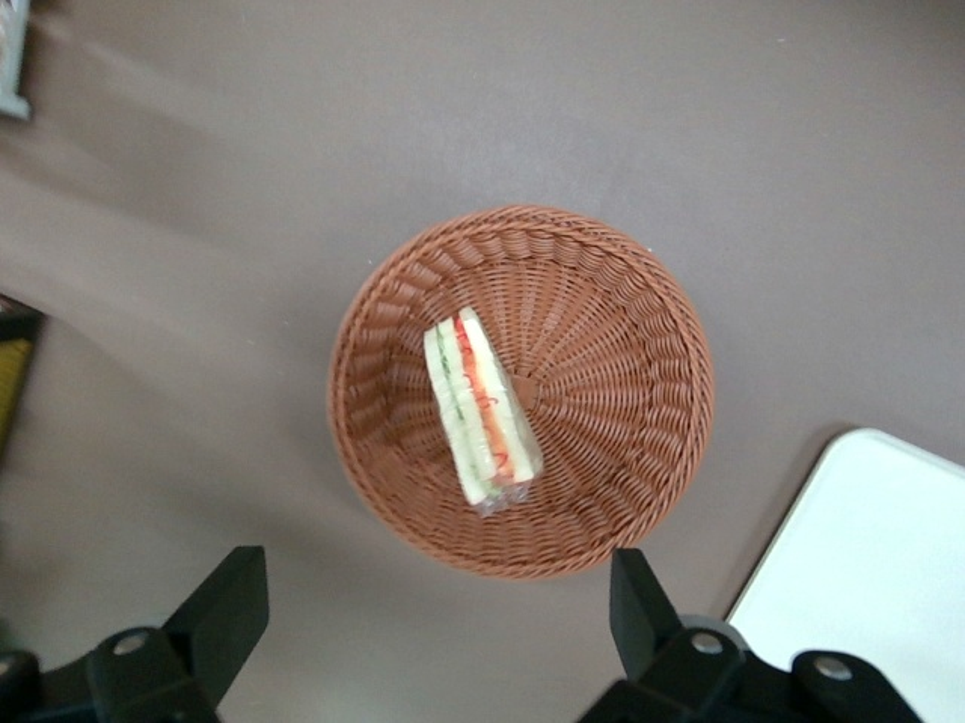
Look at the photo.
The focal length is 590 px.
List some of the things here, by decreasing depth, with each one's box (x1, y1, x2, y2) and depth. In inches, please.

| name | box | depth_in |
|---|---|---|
| white tray | [730, 429, 965, 723] | 20.3 |
| black and yellow box | [0, 295, 44, 461] | 18.8 |
| brown wicker basket | [329, 206, 713, 578] | 18.7 |
| wrapped sandwich | [424, 307, 543, 515] | 15.4 |

